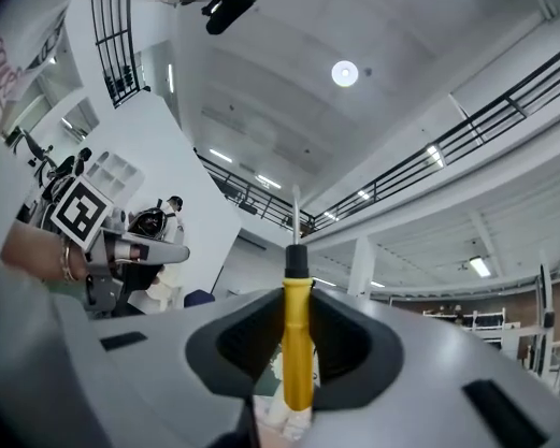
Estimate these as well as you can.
**Please tell me the depth of point (243, 215) as seen from the camera.**
about 4.3 m

**Tell which is farther away: point (331, 258) or point (429, 84).**
point (331, 258)

**Roughly how far is point (336, 102) from point (331, 258) in the actual scene?**
about 4.8 m

**Okay, point (205, 85) versus point (336, 102): which one's closer to the camera?**
point (336, 102)

**Determine whether point (226, 81) is positioned farther from the camera than point (220, 245). Return a boolean.**
true

**Tell me the distance between point (220, 245) and point (226, 81).**
about 5.6 m

